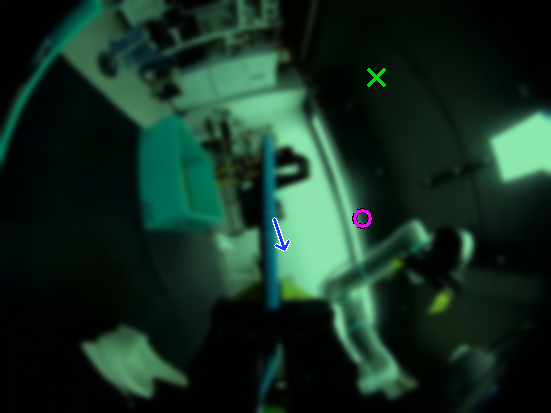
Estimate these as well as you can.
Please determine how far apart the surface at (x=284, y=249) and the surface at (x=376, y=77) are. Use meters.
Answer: 3.39 m
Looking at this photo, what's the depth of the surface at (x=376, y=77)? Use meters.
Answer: 1.93 m
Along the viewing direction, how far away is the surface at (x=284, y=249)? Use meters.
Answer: 3.23 m
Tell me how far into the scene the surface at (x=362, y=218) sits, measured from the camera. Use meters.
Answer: 3.00 m
